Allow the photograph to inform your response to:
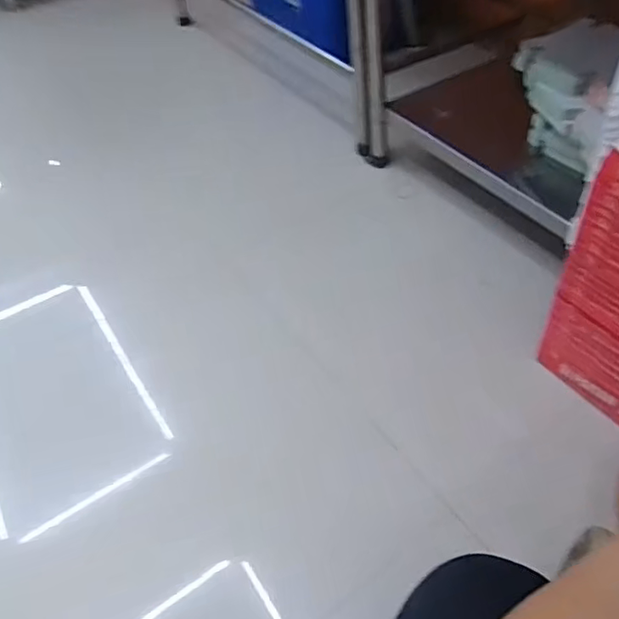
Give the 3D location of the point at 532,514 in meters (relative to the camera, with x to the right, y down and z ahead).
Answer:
(0.423, 0.387, 1.002)

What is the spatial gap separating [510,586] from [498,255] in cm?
69.3

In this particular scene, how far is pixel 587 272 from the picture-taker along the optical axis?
63.6cm

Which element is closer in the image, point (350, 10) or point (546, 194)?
point (546, 194)

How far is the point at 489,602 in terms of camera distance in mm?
442

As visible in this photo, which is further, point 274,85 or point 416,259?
point 274,85

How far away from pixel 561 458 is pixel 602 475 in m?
0.084

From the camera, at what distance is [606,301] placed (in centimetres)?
62.8

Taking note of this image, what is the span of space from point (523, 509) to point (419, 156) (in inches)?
28.76

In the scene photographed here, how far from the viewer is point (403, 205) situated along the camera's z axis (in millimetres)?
1205

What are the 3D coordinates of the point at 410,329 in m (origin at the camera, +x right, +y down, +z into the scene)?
(0.232, 0.045, 1.235)

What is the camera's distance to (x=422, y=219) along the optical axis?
117.1cm

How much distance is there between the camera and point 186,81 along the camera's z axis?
6.379ft

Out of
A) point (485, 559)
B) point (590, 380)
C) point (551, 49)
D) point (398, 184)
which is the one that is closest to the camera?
point (485, 559)

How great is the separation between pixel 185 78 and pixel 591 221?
165.5 cm

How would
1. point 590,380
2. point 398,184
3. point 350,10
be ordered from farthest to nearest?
point 398,184 → point 350,10 → point 590,380

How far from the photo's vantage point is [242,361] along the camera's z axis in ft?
7.545

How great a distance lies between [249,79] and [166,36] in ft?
1.123

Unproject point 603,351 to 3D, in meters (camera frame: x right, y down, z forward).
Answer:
(0.374, 0.053, 0.665)

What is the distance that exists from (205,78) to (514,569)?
181.3cm

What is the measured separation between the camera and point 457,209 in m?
1.095

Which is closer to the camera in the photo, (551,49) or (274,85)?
(551,49)

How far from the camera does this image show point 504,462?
105.7cm
